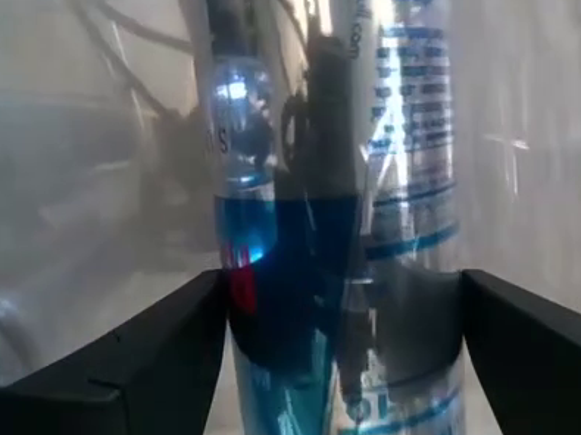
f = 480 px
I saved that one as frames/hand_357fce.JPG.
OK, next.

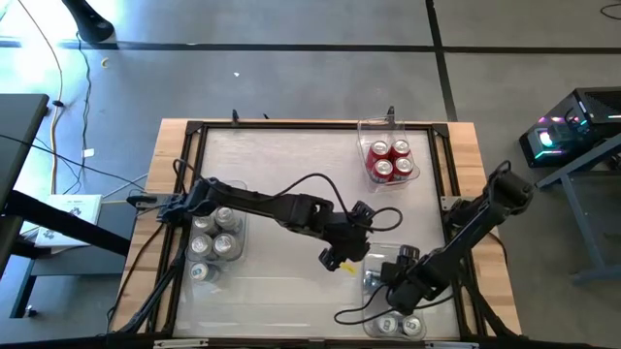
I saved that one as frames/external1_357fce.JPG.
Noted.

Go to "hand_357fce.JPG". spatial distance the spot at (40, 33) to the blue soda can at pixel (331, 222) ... 10.7 cm
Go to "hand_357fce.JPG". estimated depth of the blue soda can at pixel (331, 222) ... 7.9 cm
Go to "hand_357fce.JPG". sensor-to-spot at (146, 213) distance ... 14.3 cm
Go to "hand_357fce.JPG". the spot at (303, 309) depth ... 8.3 cm
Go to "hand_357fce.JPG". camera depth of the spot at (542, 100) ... 13.3 cm
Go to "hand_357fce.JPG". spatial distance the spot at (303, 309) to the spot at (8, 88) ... 11.1 cm
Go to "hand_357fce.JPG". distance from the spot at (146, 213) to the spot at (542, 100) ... 12.0 cm
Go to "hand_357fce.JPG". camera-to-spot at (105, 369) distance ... 6.3 cm
